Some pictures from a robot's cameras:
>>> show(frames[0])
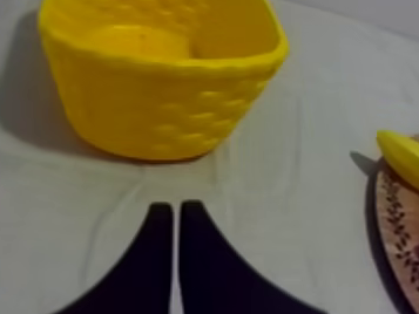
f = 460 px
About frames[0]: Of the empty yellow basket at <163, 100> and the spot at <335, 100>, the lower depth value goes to the empty yellow basket at <163, 100>.
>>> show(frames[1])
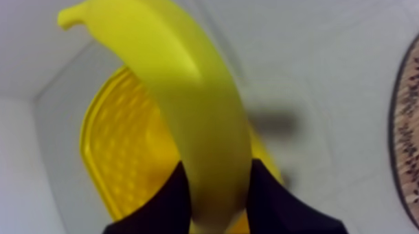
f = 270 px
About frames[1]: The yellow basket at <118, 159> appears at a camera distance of 32.3 cm.
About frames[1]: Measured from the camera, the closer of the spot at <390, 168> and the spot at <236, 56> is the spot at <390, 168>.
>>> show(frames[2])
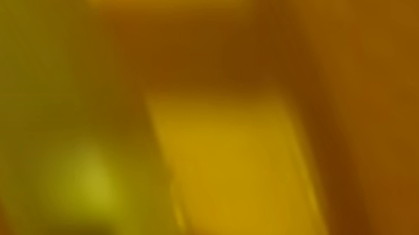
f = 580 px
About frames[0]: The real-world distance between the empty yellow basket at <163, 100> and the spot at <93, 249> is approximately 11.6 cm.
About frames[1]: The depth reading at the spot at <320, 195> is 29.6 cm.
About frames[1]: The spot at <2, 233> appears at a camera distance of 35.6 cm.
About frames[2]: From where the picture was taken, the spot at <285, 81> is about 21.3 cm away.
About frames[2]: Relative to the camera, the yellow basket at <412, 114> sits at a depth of 21.7 cm.
